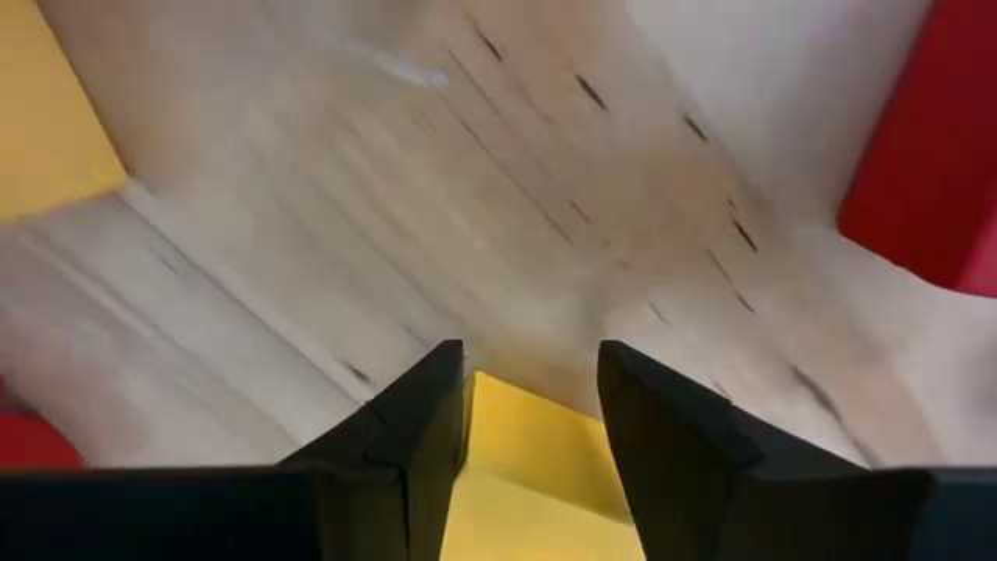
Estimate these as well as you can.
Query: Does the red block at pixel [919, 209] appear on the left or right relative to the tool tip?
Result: right
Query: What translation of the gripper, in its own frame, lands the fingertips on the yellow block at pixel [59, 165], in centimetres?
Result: left by 8.8 centimetres, up by 4.3 centimetres and back by 0.5 centimetres
